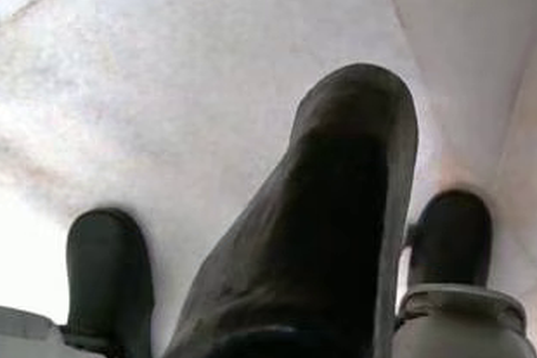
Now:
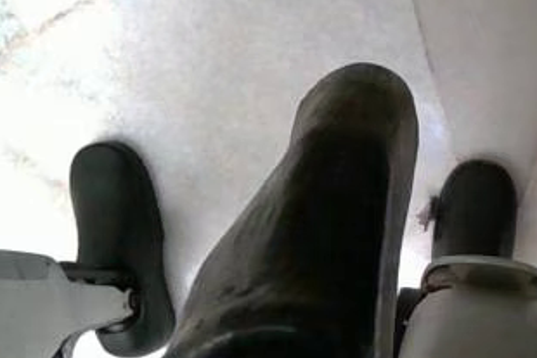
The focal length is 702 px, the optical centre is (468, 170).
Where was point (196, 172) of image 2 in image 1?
[178, 150]
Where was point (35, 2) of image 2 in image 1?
out of view
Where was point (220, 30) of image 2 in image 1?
[192, 4]
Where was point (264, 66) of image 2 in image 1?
[238, 36]
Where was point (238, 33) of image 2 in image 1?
[210, 6]
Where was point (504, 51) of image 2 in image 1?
[473, 1]
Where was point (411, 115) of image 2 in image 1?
on the gripper
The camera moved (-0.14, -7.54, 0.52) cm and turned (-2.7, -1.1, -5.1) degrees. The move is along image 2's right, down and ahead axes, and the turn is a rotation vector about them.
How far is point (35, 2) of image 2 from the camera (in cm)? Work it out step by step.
Match in image 1: out of view, so can't triangulate
Depth by eye ≈ 62.1 cm
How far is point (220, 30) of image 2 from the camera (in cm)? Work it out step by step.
Match in image 1: (192, 4)
Lens distortion: small
Corrected for the turn = (192, 4) rotated by (2.7, 1.1, 5.1) degrees = (221, -54)
Shift in y = -54 − 30 = -84 px
Pixels from centre = -54 − 170 = -224 px
Depth = (focal length × move down − pixels from centre × move ahead) / shift = (702 × (-7.54) − (-224) × 0.52) / (-84) = (-5293.08 − (-116.48)) / (-84) = -5176.6 / (-84) = 61.6 cm
